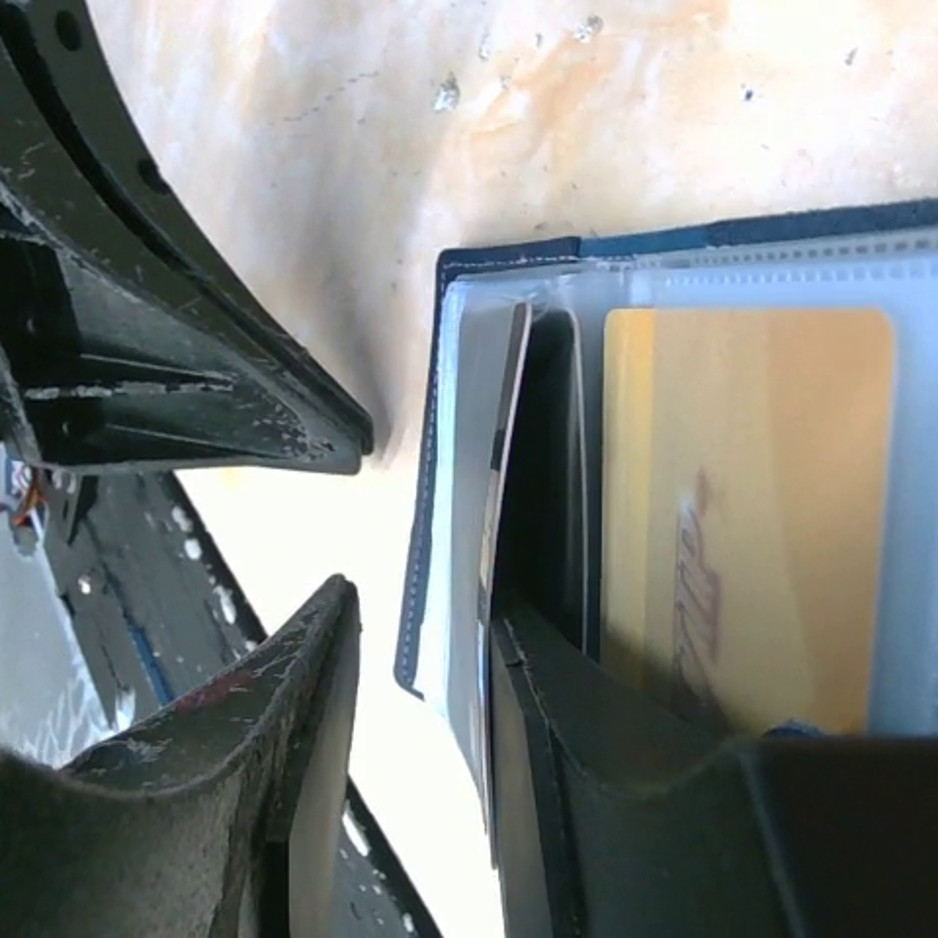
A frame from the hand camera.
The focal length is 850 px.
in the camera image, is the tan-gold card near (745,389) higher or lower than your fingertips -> Higher
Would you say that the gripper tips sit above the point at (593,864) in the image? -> Yes
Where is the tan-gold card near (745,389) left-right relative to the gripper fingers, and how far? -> Right: 4 centimeters
